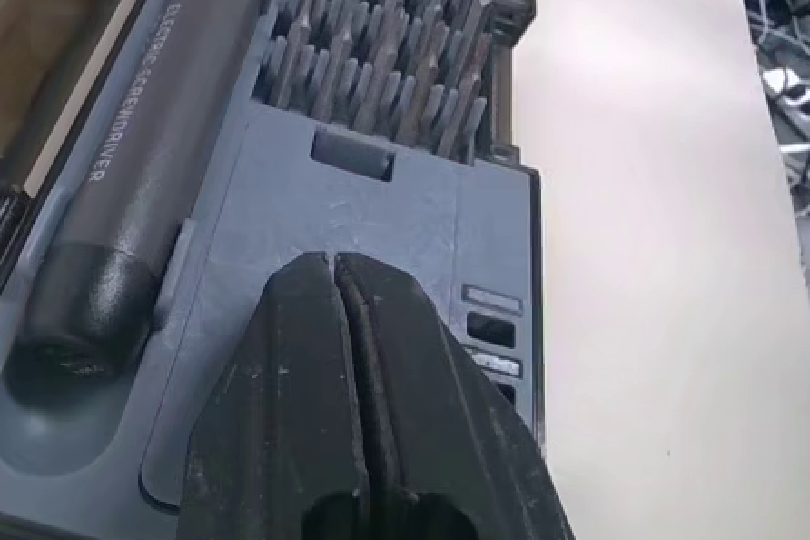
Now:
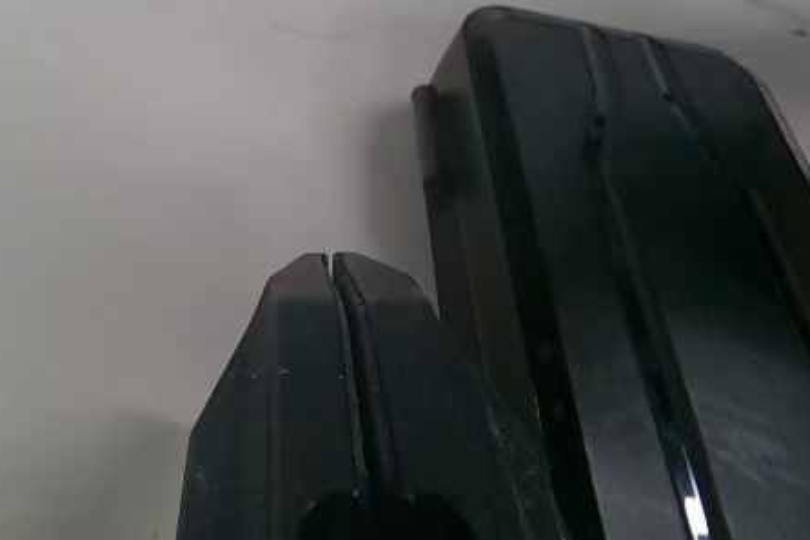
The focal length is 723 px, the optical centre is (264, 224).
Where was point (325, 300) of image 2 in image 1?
on the gripper
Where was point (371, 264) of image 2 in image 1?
on the gripper
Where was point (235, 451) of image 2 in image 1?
on the gripper
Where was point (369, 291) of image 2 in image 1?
on the gripper
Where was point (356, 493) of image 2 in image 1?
on the gripper
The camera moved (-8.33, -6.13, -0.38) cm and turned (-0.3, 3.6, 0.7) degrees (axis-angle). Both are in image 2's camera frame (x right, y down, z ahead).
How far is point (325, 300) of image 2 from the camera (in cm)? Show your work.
Same point in image 1: it moves with the camera, so can't triangulate
Depth ≈ 7.5 cm
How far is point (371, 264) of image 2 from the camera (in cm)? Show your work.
Same point in image 1: it moves with the camera, so can't triangulate
Depth ≈ 8.8 cm
